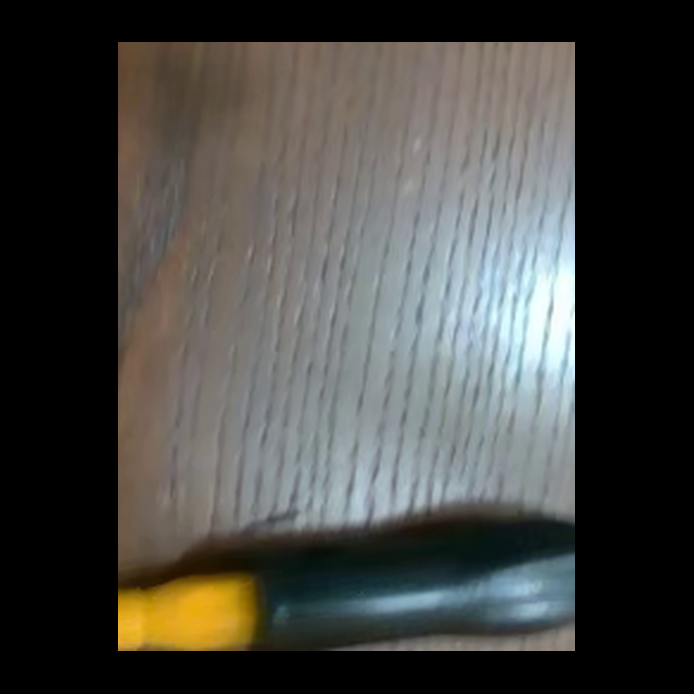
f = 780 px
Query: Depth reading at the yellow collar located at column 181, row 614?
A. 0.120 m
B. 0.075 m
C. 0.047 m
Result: A. 0.120 m
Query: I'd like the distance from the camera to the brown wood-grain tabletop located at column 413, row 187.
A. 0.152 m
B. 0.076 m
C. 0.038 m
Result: A. 0.152 m
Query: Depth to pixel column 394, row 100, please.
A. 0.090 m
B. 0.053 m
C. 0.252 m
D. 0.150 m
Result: D. 0.150 m
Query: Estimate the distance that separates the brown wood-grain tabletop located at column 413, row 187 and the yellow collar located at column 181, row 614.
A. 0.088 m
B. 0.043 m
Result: A. 0.088 m
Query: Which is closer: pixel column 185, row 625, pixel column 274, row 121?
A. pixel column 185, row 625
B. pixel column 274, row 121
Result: A. pixel column 185, row 625
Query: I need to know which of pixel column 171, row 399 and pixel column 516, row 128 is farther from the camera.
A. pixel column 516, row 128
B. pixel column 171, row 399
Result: A. pixel column 516, row 128
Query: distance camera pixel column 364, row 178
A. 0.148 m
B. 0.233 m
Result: A. 0.148 m
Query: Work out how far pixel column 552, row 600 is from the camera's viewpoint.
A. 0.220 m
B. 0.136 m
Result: B. 0.136 m
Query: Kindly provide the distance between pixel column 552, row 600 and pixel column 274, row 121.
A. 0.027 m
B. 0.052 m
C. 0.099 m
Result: C. 0.099 m
